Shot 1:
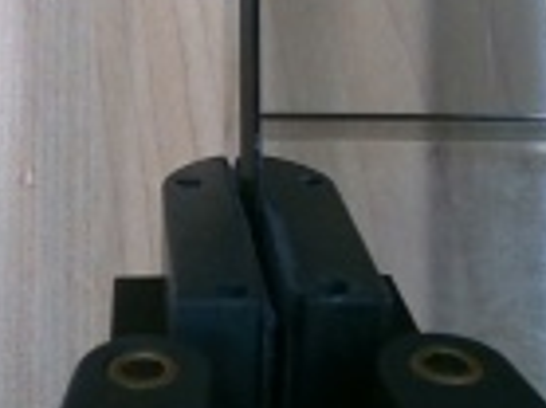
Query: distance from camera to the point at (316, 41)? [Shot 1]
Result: roughly 158 mm
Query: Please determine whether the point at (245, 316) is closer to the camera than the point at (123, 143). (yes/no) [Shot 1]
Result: yes
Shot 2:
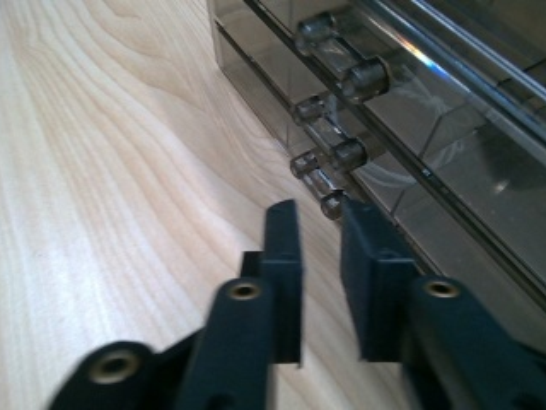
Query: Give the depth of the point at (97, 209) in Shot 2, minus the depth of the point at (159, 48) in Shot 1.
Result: 34 mm
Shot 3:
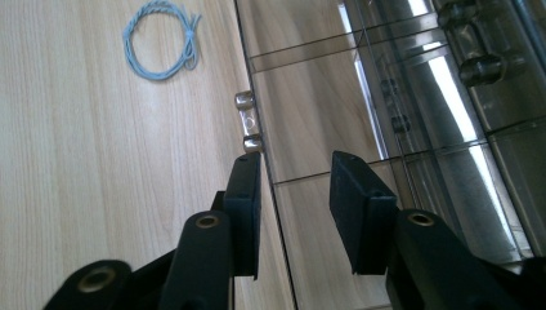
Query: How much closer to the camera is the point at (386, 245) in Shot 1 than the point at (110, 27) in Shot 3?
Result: 45 mm
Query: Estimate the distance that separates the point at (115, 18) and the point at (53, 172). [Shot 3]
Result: roughly 118 mm
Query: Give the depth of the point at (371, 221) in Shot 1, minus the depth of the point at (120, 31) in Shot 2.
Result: -101 mm
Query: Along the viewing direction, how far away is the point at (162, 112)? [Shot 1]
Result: roughly 153 mm
